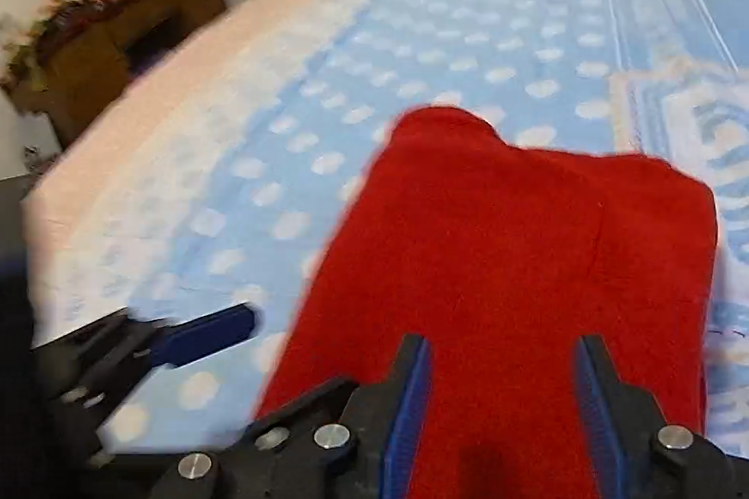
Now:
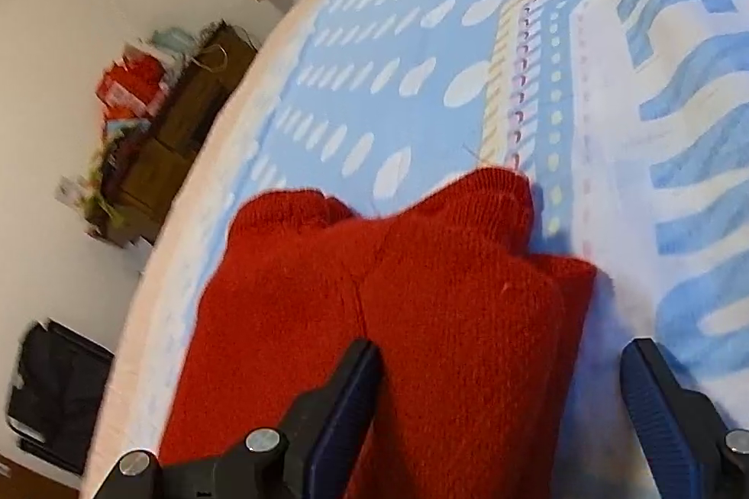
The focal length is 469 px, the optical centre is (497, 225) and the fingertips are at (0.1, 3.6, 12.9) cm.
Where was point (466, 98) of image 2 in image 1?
[595, 116]
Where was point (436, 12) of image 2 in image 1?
[546, 52]
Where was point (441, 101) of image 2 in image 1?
[573, 111]
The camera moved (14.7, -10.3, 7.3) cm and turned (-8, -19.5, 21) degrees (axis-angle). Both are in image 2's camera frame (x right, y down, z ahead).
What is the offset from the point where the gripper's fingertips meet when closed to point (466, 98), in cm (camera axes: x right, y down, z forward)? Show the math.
In image 1: (595, 116)
Lens distortion: small
Corrected for the turn = (595, 116) rotated by (8, 19.5, -21) degrees = (718, -41)
Parallax in x = 718 − 466 = 252 px
Pixels from centre = 718 − 497 = 221 px
Depth = (focal length × move right − pixels from centre × move ahead) / parallax = (469 × 14.7 − 221 × 7.3) / 252 = (6894.3 − 1613.3) / 252 = 5281 / 252 = 21.0 cm
Right of the camera ≈ -1.5 cm
Down from the camera ≈ -5.8 cm
Offset = (right, down, depth) − fingertips = (-1.5, -5.8, 21.0) − (0.1, 3.6, 12.9) = (-1.6, -9.4, 8.1) cm
If I closed now, would that point be between the fingertips? no
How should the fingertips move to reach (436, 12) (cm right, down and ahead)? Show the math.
In image 1: (546, 52)
Lens distortion: large, but it has little effect on this depth
Corrected for the turn = (546, 52) rotated by (8, 19.5, -21) degrees = (634, -82)
Parallax in x = 634 − 436 = 198 px
Pixels from centre = 634 − 497 = 137 px
Depth = (focal length × move right − pixels from centre × move ahead) / parallax = (469 × 14.7 − 137 × 7.3) / 198 = (6894.3 − 1000.1) / 198 = 5894.2 / 198 = 29.8 cm
Right of the camera ≈ -4.2 cm
Down from the camera ≈ -14.7 cm
Offset = (right, down, depth) − fingertips = (-4.2, -14.7, 29.8) − (0.1, 3.6, 12.9) = (-4.3, -18.3, 16.9) cm
If I closed now, would that point be between the fingertips? no
